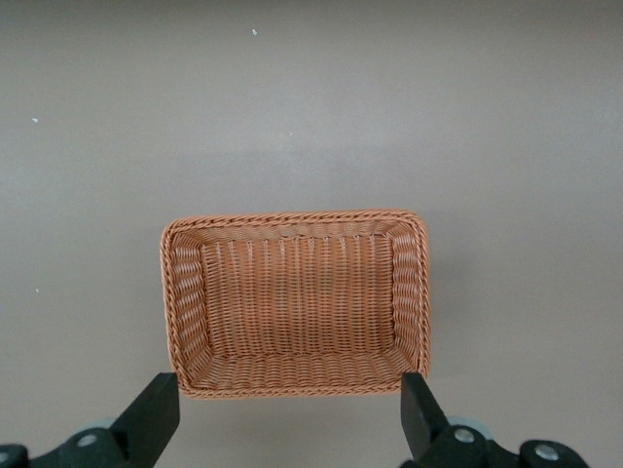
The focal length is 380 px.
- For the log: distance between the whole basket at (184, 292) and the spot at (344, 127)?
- 0.315 m.
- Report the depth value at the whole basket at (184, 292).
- 0.506 m.
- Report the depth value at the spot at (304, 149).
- 0.534 m.
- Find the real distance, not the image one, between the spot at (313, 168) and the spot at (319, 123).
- 0.063 m.
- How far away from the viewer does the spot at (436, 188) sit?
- 0.539 m.
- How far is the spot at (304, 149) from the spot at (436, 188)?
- 0.197 m.
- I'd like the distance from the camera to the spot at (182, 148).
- 0.535 m.
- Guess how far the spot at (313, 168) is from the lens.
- 0.537 m.
